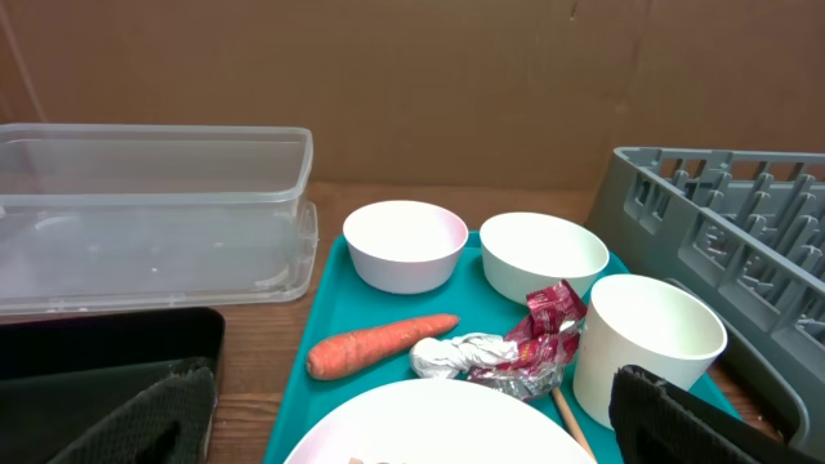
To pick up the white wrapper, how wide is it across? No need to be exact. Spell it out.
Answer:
twenty-four millimetres
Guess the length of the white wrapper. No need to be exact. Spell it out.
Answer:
seventy-nine millimetres
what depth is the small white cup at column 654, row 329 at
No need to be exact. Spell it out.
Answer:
two hundred eighty-four millimetres
